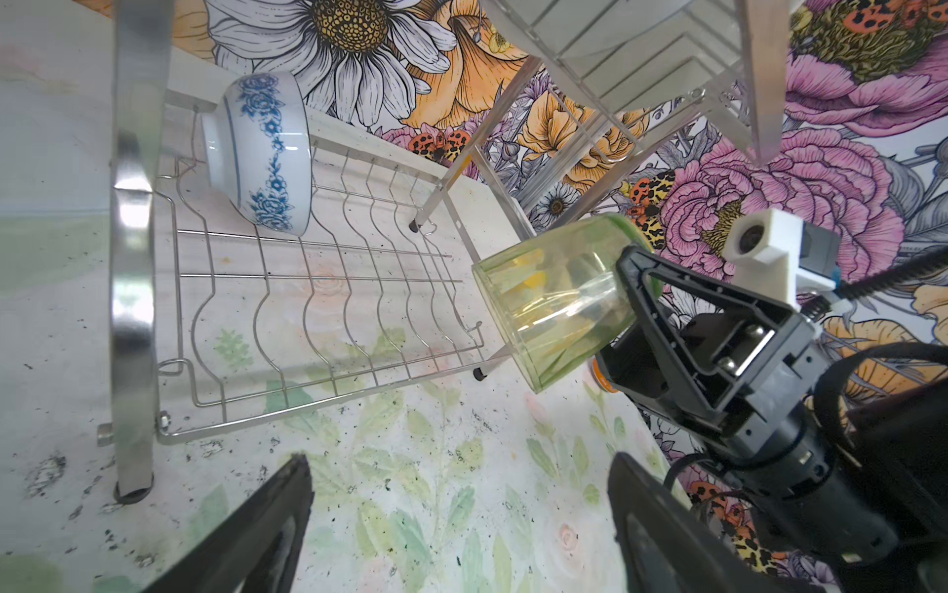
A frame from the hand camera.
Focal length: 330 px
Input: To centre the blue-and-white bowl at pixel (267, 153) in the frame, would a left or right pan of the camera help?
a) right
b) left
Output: b
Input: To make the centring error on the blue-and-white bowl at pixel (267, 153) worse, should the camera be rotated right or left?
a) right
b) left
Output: a
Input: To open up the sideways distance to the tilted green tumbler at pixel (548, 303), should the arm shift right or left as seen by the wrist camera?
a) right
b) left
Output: b
